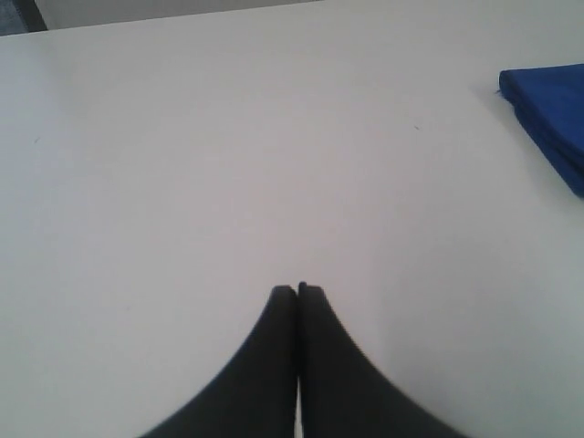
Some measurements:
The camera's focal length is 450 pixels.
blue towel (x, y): x=551, y=114
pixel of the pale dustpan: Pale dustpan not found.
